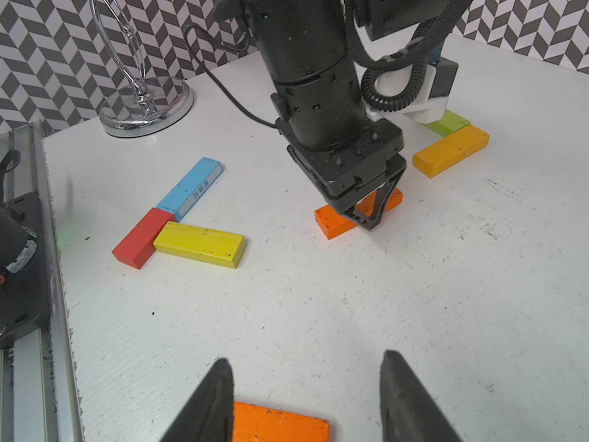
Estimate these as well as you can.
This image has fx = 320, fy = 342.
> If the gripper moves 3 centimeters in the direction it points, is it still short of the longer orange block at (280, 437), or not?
Yep.
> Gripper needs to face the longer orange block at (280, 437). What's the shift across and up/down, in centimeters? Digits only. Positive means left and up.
[0.6, -12.9]
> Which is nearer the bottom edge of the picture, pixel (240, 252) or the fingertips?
The fingertips.
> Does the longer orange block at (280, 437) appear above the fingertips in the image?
Nope.
